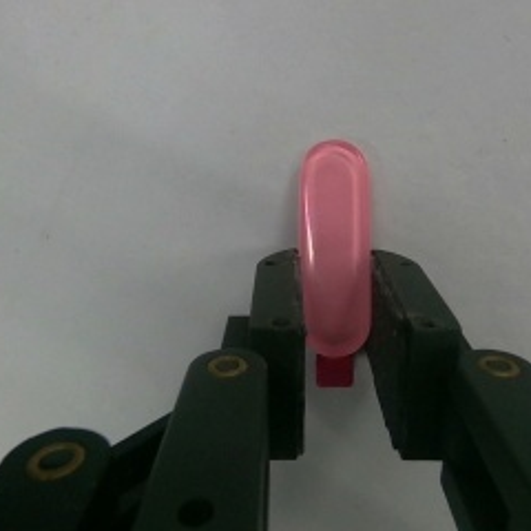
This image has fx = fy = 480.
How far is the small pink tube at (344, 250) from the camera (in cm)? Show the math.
Real span ≈ 1.3 cm
Endpoints: (299, 250), (370, 250)
Apparent span = 370 − 299 = 71 px
Depth = focal length × real span / apparent span = 480 × 1.3 / 71 = 8.8 cm
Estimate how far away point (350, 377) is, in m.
0.09
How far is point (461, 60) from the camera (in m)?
0.10
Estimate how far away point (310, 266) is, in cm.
8.9
